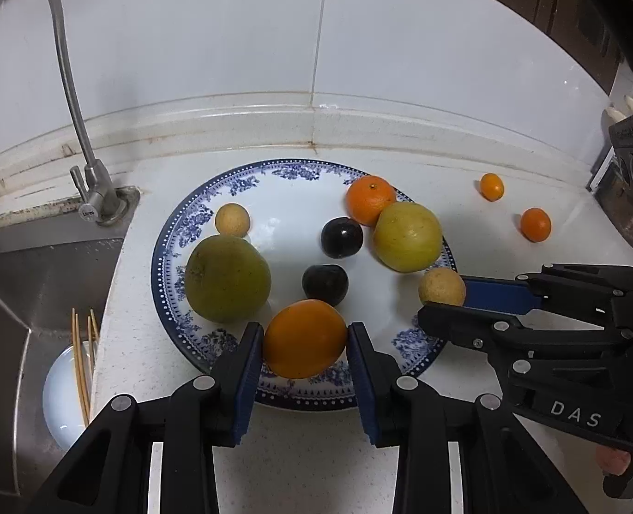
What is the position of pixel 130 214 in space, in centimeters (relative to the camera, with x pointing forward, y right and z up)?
(22.7, -17.6, 4.1)

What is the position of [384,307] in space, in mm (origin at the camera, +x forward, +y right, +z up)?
(182, 45, -33)

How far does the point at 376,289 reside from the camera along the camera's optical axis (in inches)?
7.48

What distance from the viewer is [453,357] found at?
165mm

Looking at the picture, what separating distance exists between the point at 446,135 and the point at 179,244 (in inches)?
13.56

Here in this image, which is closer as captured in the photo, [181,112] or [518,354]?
[518,354]

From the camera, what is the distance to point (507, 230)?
0.267m

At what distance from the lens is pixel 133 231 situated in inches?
7.97

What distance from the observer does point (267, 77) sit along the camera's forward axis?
25.3 cm

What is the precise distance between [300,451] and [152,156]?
321 millimetres

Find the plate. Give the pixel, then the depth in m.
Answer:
(197, 222), 0.202 m

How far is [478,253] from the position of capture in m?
0.234

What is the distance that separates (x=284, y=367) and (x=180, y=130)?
277 mm

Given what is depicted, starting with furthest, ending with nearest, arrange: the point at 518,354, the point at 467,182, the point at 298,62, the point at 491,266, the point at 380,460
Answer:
1. the point at 467,182
2. the point at 298,62
3. the point at 491,266
4. the point at 380,460
5. the point at 518,354

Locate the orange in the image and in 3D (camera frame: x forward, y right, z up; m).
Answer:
(304, 337), at (0.106, -0.005, -0.031)

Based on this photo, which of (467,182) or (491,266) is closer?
(491,266)

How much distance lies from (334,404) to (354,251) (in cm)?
10.6

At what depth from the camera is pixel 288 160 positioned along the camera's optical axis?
262 mm

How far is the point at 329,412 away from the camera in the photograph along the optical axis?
0.136 metres
